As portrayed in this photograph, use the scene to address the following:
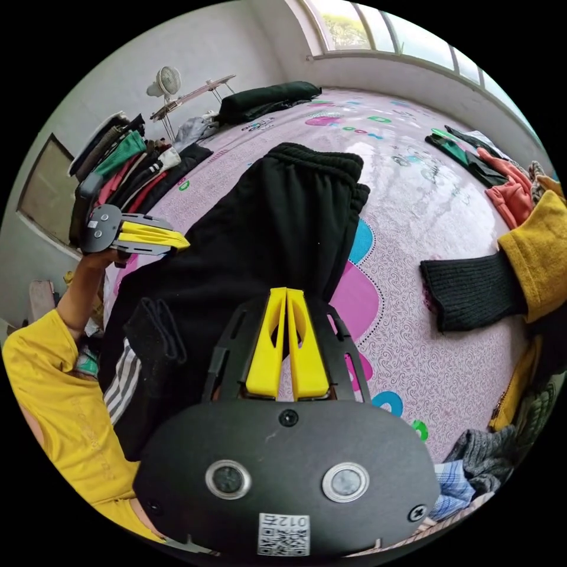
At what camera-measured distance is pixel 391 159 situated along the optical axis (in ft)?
0.987

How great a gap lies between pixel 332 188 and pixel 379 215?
98mm

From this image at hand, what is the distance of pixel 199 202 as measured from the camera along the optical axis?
15.74 inches

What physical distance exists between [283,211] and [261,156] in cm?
35.2

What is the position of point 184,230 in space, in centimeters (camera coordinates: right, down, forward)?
(-25.5, -15.0, 37.0)

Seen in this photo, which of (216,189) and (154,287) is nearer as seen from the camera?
(154,287)

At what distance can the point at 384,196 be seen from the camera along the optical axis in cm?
26.2

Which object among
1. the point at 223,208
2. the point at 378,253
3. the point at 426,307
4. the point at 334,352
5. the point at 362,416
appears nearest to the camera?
the point at 362,416

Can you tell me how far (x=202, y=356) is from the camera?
8.40 inches

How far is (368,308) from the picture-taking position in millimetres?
204

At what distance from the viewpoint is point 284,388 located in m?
0.192

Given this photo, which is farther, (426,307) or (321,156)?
(321,156)

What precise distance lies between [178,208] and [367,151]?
58.8 centimetres

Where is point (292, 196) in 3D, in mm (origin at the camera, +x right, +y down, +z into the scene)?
(14, -151, 247)

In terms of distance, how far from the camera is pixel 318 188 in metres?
0.234

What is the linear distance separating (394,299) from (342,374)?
0.188m

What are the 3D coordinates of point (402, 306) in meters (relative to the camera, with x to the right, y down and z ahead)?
(0.163, 0.023, 0.192)

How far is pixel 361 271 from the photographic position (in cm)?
22.4

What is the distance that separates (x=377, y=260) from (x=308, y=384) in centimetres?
22.5

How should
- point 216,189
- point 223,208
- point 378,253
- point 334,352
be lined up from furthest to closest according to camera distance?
point 216,189
point 223,208
point 378,253
point 334,352

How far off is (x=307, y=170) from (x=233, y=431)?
0.334 m

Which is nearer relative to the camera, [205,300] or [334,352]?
[334,352]

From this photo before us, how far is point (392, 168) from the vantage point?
28.8 cm
